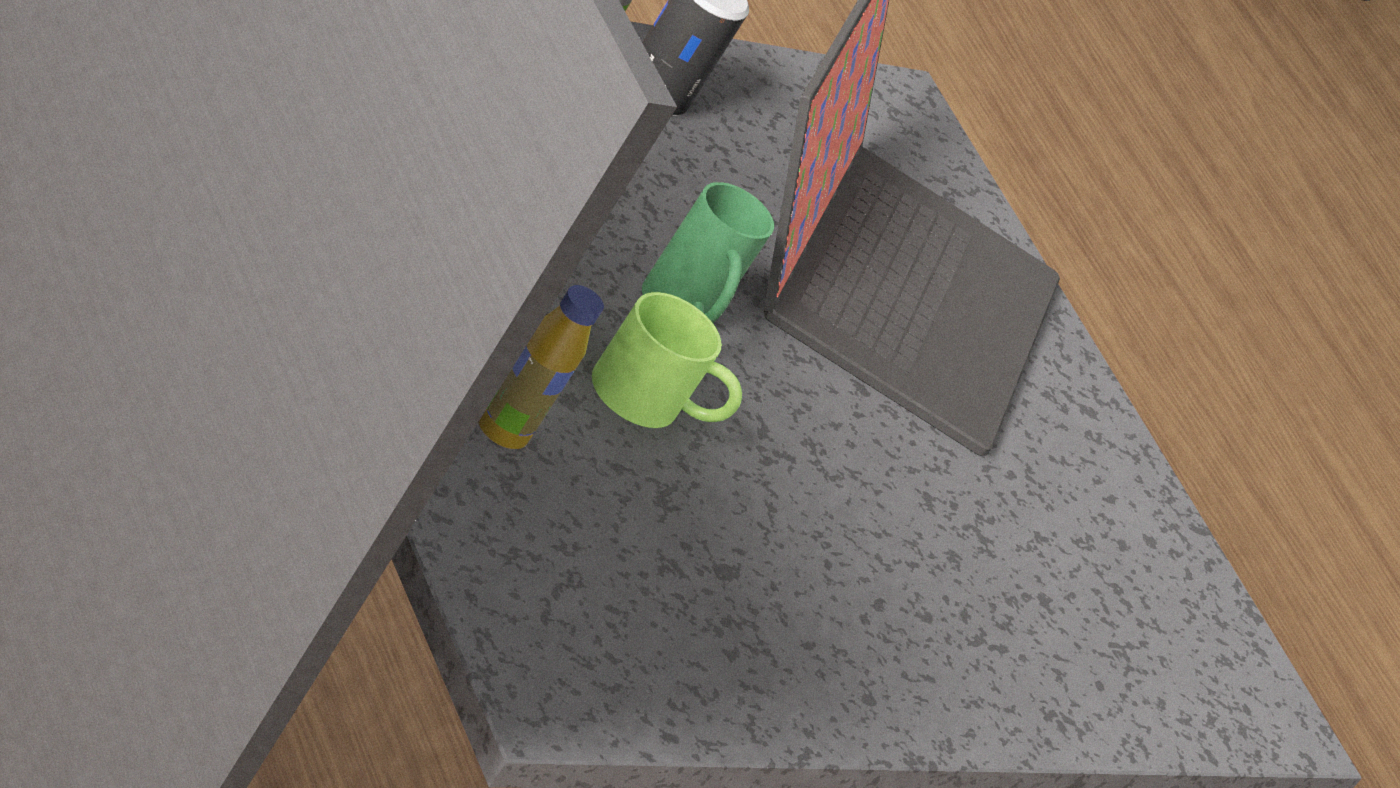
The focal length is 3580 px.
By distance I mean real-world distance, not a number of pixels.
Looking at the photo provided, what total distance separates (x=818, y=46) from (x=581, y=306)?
257.3 centimetres

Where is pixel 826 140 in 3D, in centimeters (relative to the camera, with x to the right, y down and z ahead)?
(10.8, -21.6, 305.9)

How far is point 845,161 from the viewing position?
10.525 feet

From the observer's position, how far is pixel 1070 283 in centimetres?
503.2

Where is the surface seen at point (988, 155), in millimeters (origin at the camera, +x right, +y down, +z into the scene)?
(417, -345, 5185)

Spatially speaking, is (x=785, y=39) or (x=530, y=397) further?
(x=785, y=39)

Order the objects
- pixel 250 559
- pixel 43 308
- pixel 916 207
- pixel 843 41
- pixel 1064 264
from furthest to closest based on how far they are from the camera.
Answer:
pixel 1064 264
pixel 916 207
pixel 843 41
pixel 43 308
pixel 250 559

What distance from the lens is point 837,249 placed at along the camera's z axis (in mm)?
3138

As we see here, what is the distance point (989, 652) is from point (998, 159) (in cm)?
242.7

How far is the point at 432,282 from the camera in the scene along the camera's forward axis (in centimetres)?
217.6

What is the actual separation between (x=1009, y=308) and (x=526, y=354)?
0.67m

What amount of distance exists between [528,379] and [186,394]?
0.34 m

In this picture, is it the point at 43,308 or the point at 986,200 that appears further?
the point at 986,200

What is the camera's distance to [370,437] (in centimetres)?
222.1

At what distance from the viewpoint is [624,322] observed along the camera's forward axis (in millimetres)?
2816

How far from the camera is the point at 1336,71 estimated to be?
598.6 cm

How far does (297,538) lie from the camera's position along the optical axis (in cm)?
228.3
